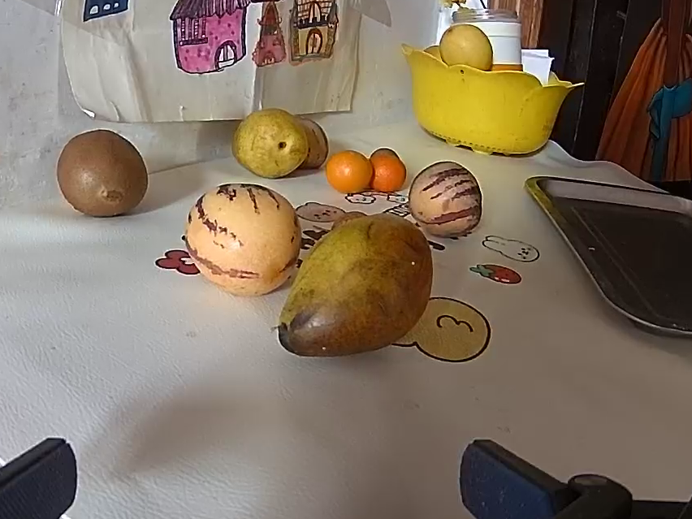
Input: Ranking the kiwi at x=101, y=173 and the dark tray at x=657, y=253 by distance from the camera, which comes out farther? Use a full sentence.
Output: Of the kiwi at x=101, y=173 and the dark tray at x=657, y=253, the one with the larger depth is the dark tray.
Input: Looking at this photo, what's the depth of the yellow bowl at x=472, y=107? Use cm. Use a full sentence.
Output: Relative to the camera, the yellow bowl at x=472, y=107 sits at a depth of 59.7 cm.
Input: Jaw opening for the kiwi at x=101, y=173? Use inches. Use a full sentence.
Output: The breadth of the kiwi at x=101, y=173 is about 2.1 in.
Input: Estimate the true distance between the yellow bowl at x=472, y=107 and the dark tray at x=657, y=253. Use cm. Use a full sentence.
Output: The yellow bowl at x=472, y=107 and the dark tray at x=657, y=253 are 27.5 cm apart.
